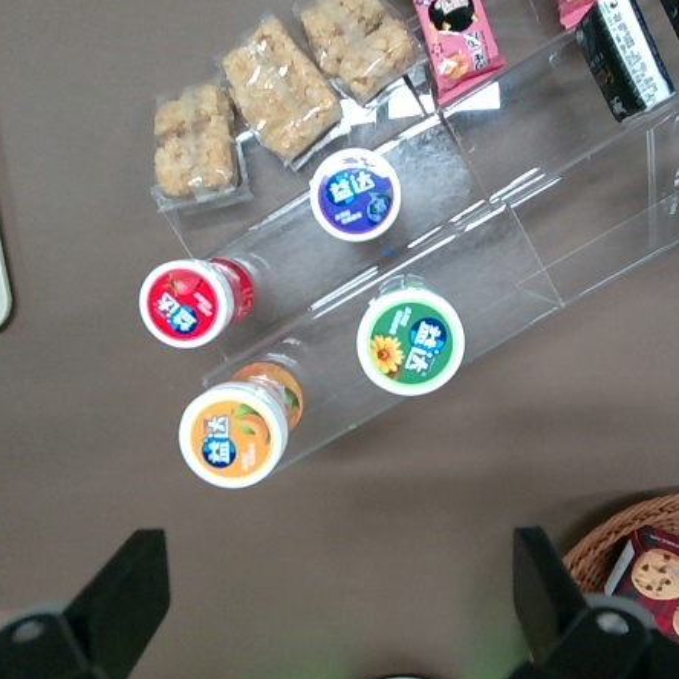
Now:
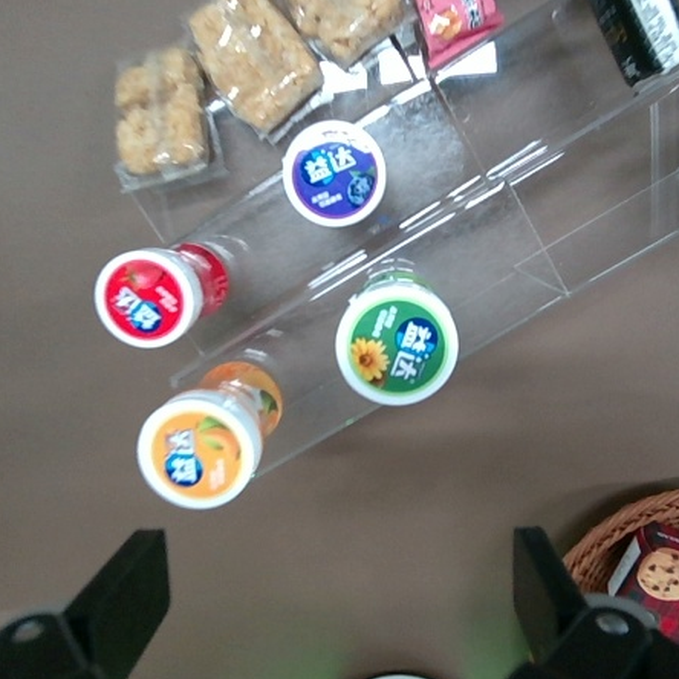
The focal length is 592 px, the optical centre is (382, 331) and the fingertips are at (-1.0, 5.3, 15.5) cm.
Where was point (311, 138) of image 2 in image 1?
[333, 164]
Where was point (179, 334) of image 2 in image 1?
[212, 336]
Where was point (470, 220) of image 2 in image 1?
[474, 238]
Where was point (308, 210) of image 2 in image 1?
[331, 226]
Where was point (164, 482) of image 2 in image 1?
[201, 463]
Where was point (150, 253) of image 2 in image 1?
[189, 263]
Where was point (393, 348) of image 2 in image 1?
[407, 344]
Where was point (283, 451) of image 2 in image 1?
[304, 445]
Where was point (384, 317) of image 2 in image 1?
[400, 316]
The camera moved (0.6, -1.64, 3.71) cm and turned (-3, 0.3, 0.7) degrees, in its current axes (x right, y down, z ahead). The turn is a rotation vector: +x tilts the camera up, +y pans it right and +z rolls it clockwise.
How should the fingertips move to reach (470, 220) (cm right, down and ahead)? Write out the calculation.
Match in image 1: (474, 238)
Lens distortion: small
With the camera's turn undone = (474, 238) rotated by (3, -0.3, -0.7) degrees = (470, 205)
Disparity in y = 205 − 220 = -15 px
Pixels from centre = 205 − 331 = -126 px
Depth = (focal length × move down − pixels from centre × move ahead) / disparity = (592 × (-1.64) − (-126) × 3.71) / (-15) = (-970.88 − (-467.46)) / (-15) = -503.42 / (-15) = 33.6 cm
Right of the camera = (x − centre x) × depth / focal length = (470 − 382) × 33.6 / 592 = 5.0 cm
Down from the camera = (y − centre y) × depth / focal length = (220 − 331) × 33.6 / 592 = -6.3 cm
From the fingertips = (right, down, depth) − fingertips = (5.0, -6.3, 33.6) − (-1.0, 5.3, 15.5) = (6.0, -11.6, 18.1) cm
Between the fingers? no
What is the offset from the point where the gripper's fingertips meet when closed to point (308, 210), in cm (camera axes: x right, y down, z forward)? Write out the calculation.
Match in image 1: (331, 226)
Lens distortion: small
With the camera's turn undone = (331, 226) rotated by (3, -0.3, -0.7) degrees = (326, 194)
Disparity in x = 326 − 308 = 18 px
Pixels from centre = 326 − 382 = -56 px
Depth = (focal length × move right − pixels from centre × move ahead) / disparity = (592 × 0.6 − (-56) × 3.71) / 18 = (355.2 − (-207.76)) / 18 = 562.96 / 18 = 31.3 cm
Right of the camera = (x − centre x) × depth / focal length = (308 − 382) × 31.3 / 592 = -3.9 cm
Down from the camera = (y − centre y) × depth / focal length = (210 − 331) × 31.3 / 592 = -6.4 cm
From the fingertips = (right, down, depth) − fingertips = (-3.9, -6.4, 31.3) − (-1.0, 5.3, 15.5) = (-2.9, -11.7, 15.8) cm
Between the fingers? no
